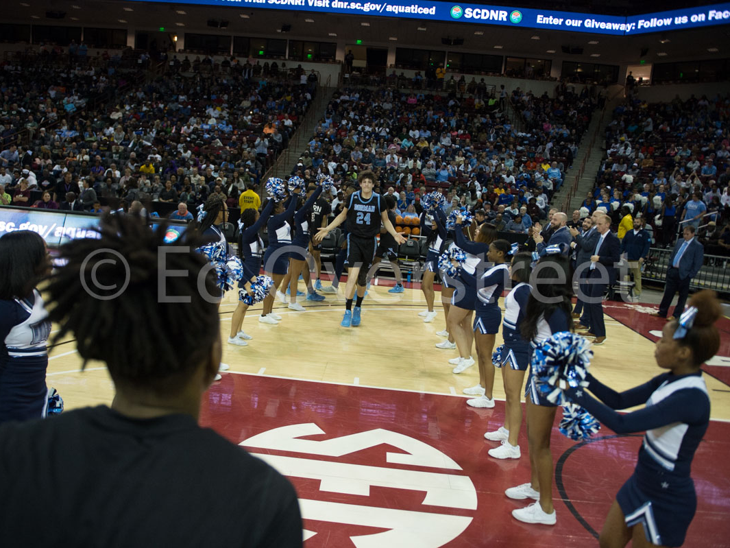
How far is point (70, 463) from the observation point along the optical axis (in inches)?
39.7

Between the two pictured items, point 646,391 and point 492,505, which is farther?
point 492,505

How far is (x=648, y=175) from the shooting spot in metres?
19.4

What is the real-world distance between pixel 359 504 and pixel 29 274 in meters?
2.35

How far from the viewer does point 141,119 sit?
22.4m

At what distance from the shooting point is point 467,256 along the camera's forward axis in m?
6.35

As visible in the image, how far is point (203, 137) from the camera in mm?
20978

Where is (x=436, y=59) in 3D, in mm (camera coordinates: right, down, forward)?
(3361, -10029, 28425)

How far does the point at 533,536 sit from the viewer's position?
3.62m

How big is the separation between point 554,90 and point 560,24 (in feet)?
12.7

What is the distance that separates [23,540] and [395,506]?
316 cm

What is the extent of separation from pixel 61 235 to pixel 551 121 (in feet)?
60.6

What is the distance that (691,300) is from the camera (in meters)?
2.68

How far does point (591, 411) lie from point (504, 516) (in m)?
1.64

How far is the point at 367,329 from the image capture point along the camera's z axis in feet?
27.8

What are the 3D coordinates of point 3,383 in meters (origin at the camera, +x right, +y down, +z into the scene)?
(-1.67, 0.50, 2.78)

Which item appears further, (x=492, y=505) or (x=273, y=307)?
(x=273, y=307)

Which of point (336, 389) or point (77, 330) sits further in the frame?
point (336, 389)

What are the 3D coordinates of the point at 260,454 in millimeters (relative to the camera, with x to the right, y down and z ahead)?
(-755, 1306, 4391)

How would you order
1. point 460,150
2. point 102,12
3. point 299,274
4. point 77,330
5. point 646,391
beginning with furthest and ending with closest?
point 102,12 > point 460,150 > point 299,274 > point 646,391 > point 77,330

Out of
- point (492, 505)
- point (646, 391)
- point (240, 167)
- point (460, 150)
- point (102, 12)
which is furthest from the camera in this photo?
point (102, 12)

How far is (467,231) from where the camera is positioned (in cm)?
804

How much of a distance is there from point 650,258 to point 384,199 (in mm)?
9048
